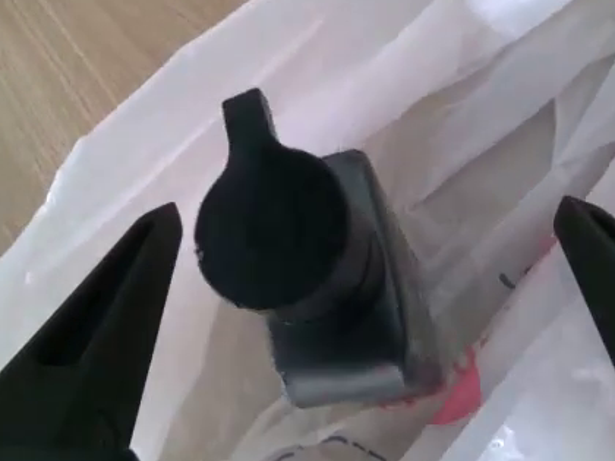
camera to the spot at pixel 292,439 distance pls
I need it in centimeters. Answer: 19.1
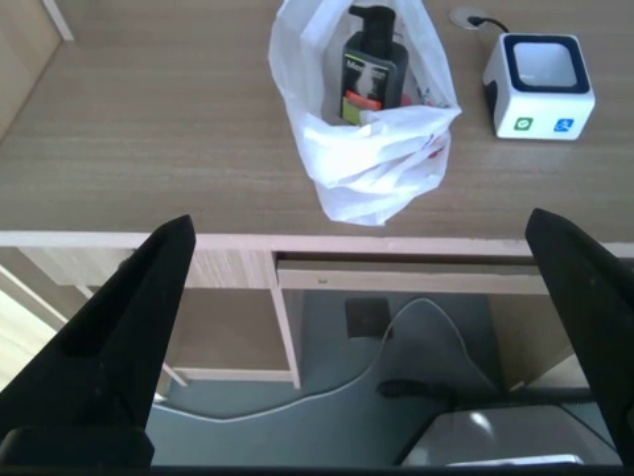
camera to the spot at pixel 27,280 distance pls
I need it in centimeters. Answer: 54.6
